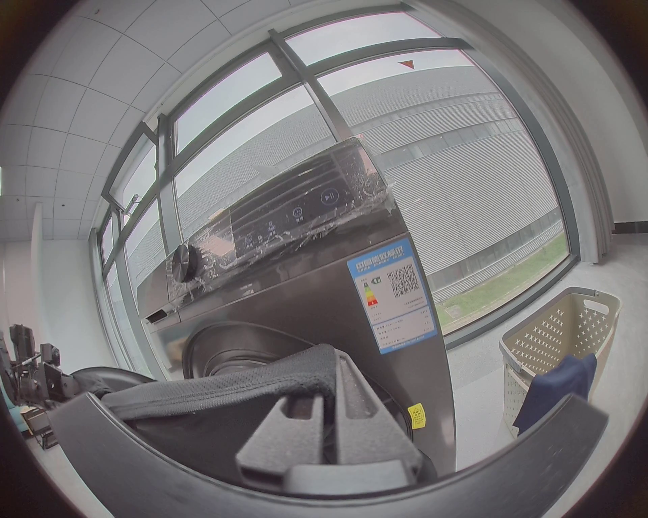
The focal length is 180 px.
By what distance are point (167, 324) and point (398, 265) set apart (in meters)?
0.414

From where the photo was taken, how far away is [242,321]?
8.35 inches

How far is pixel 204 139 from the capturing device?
1.100m

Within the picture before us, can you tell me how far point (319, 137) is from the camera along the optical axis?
978 millimetres

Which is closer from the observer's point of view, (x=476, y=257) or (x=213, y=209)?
(x=476, y=257)

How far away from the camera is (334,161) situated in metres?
0.171

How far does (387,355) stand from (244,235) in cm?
21.3

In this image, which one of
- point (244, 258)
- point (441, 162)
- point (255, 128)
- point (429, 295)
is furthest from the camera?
point (255, 128)

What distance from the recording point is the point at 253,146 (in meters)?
1.060

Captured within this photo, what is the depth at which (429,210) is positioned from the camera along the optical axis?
0.837 meters

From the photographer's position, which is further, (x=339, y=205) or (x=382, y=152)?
(x=382, y=152)

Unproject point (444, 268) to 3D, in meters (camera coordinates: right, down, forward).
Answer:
(0.658, 0.055, 0.852)

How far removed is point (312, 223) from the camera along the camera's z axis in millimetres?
170

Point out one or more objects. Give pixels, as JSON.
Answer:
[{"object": "laundry basket", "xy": [573, 324]}]

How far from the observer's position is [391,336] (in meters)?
0.168

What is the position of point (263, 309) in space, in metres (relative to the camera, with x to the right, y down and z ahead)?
(-0.074, 0.061, 0.201)

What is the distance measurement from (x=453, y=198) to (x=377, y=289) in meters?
0.977

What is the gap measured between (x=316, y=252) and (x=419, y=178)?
93.5cm
